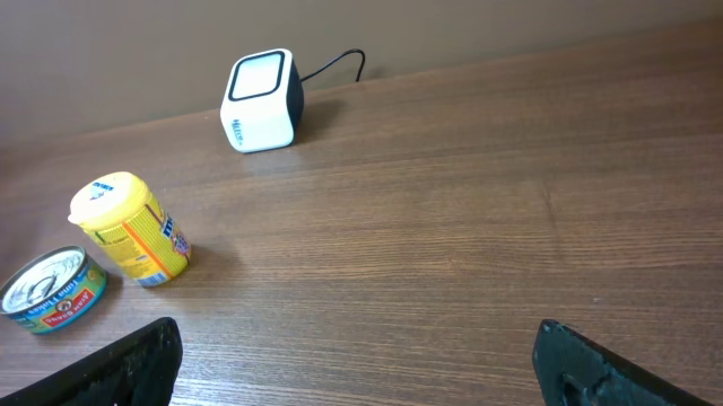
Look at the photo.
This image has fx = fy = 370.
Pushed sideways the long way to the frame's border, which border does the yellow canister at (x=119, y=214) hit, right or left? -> Right
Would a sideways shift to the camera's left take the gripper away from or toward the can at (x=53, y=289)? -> Toward
